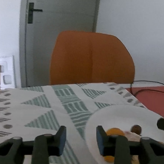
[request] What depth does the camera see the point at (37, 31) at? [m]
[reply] about 1.43 m
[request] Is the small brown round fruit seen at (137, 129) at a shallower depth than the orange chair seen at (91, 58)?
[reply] yep
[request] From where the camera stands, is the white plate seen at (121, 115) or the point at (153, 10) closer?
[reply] the white plate seen at (121, 115)
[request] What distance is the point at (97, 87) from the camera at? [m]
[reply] about 0.47 m
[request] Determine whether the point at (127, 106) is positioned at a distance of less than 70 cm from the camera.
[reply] yep
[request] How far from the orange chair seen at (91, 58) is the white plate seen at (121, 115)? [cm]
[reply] about 50 cm
